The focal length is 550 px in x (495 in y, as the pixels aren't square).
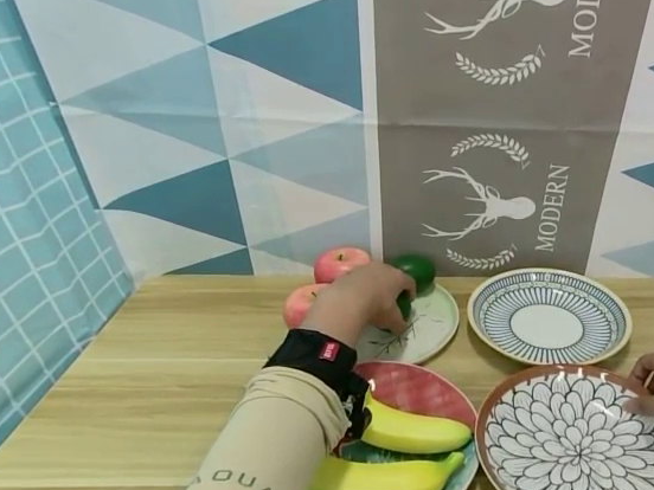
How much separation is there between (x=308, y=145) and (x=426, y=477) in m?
0.444

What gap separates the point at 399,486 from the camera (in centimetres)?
47.0

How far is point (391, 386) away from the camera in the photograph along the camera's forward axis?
604mm

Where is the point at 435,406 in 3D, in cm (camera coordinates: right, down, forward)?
(11.1, 18.7, 56.6)

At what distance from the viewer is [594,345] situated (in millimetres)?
608

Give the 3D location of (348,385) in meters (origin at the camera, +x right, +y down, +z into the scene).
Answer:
(0.019, 0.131, 0.478)

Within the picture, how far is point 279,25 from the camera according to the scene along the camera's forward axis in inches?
24.66

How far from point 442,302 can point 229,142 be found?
35.1 centimetres

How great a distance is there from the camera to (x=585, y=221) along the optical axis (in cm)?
70.4

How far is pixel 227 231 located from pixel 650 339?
0.657 m

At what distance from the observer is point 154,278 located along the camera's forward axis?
86.8 cm

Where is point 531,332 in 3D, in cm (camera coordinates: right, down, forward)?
(24.9, 12.3, 65.0)

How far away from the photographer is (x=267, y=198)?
76.6 cm

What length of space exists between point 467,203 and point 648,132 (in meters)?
0.251

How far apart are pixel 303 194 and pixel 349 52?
0.726 ft

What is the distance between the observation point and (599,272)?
2.451ft

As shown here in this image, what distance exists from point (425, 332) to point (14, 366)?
1.431 ft

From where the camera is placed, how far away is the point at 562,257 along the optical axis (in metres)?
0.746
